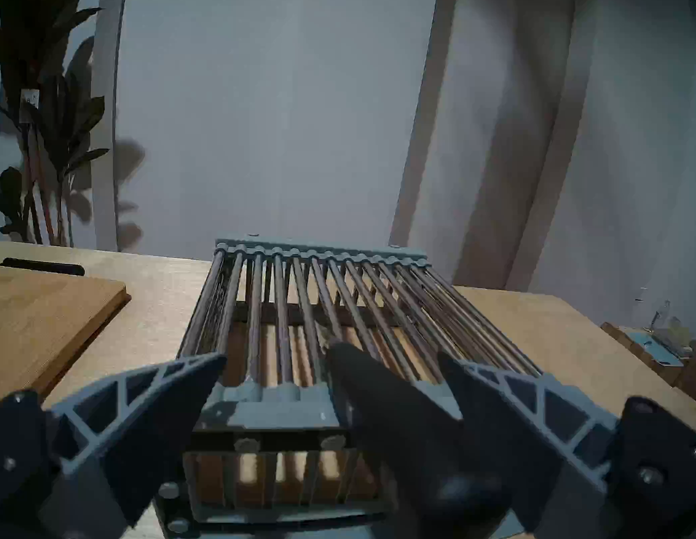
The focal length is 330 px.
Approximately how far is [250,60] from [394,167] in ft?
2.516

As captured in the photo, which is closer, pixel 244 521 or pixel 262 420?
pixel 262 420

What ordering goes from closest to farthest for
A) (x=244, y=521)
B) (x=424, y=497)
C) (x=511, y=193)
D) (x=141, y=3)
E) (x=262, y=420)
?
1. (x=424, y=497)
2. (x=262, y=420)
3. (x=244, y=521)
4. (x=141, y=3)
5. (x=511, y=193)

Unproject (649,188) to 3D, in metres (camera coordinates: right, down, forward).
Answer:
(1.662, -0.443, 1.559)

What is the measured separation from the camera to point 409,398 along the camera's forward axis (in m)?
0.082

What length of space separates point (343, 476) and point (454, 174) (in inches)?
64.73

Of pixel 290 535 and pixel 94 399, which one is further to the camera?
pixel 290 535

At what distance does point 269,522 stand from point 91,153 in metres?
1.459

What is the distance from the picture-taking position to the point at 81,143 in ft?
3.691

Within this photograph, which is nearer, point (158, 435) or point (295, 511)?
point (158, 435)

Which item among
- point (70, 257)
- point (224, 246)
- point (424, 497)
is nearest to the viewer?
point (424, 497)

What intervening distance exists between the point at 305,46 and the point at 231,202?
746 mm

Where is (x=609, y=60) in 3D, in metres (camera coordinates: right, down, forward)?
(1.252, -0.987, 1.286)

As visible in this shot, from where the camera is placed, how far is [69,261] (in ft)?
1.218

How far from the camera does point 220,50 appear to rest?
1252 millimetres

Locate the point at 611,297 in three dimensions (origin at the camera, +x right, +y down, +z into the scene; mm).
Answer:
(1557, 164, 1784)

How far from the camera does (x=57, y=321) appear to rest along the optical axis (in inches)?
9.50

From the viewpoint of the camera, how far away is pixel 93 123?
1.066 m

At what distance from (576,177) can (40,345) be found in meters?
1.916

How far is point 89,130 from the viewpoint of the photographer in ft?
3.566

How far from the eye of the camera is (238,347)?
0.277 metres

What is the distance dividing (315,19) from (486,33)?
82.2 centimetres

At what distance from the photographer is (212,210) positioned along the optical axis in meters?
1.504
